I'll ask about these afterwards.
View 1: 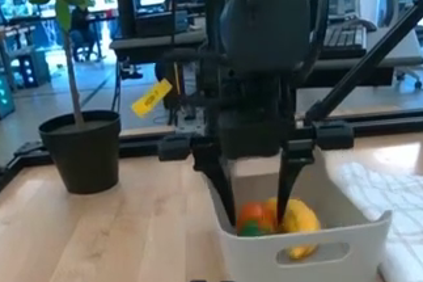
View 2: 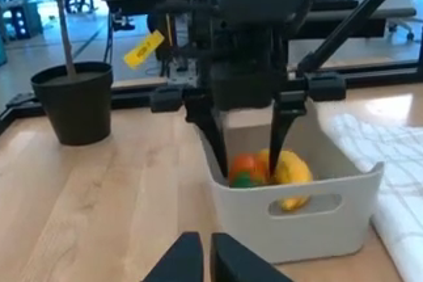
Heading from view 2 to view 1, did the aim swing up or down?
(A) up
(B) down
A

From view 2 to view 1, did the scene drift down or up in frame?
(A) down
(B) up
A

